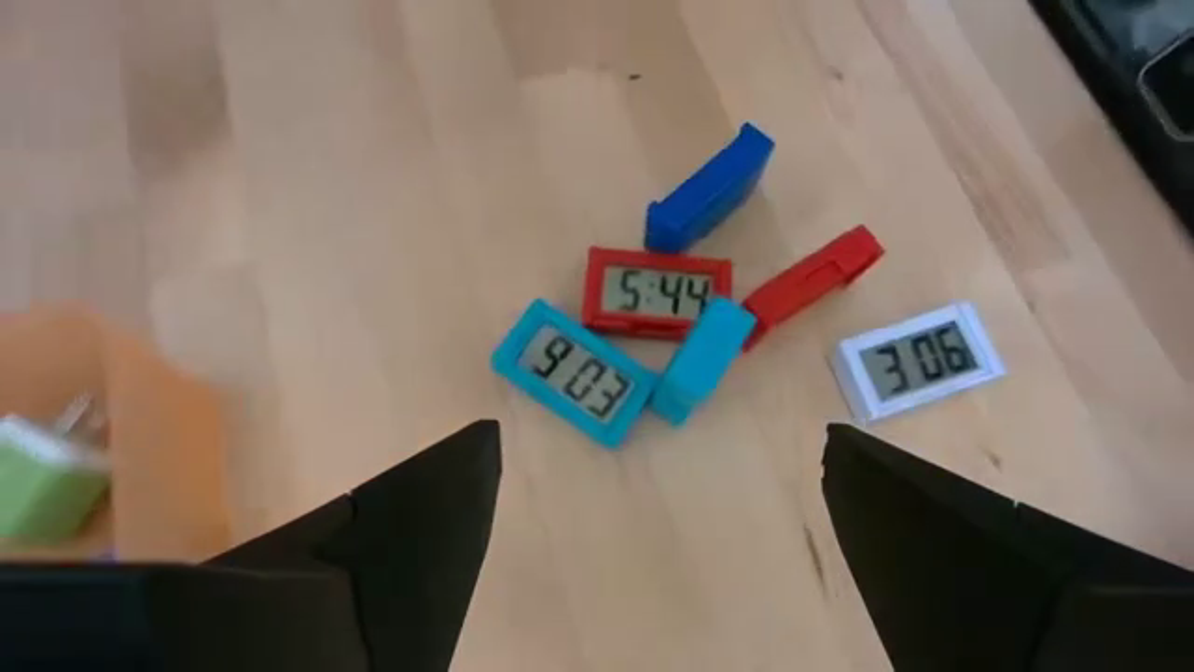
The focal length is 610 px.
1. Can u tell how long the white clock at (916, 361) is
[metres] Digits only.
0.064
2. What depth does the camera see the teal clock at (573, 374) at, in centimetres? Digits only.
24.6
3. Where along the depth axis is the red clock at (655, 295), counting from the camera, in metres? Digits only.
0.257
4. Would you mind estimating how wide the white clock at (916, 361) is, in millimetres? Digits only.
36
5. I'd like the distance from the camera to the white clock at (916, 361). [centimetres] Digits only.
25.3
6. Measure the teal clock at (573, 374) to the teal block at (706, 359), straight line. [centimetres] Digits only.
6.4
